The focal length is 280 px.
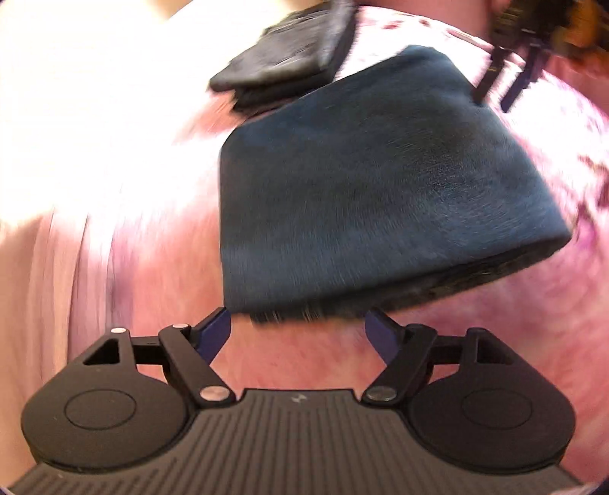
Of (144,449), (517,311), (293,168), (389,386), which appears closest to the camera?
(144,449)

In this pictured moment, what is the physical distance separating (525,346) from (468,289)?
0.06 m

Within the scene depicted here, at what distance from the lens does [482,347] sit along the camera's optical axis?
7.6cm

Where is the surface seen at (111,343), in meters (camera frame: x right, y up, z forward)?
(-0.068, -0.032, 0.078)

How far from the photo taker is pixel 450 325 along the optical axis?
172mm

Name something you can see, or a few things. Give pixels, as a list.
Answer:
- folded blue garment [381,183]

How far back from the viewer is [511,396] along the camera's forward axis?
51 millimetres

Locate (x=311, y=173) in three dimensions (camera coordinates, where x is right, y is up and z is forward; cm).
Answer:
(0.5, 6.7, 23.4)

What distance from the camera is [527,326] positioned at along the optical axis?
0.14 m

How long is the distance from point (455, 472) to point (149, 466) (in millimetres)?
59

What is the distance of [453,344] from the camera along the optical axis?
3.23 inches

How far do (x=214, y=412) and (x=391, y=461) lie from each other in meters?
0.04

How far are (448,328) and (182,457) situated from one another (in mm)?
179

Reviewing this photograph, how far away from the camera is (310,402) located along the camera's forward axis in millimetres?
60

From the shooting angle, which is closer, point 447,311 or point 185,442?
point 185,442

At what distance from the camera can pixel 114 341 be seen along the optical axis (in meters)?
0.08

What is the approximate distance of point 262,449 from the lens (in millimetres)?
47

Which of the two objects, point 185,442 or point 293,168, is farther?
point 293,168
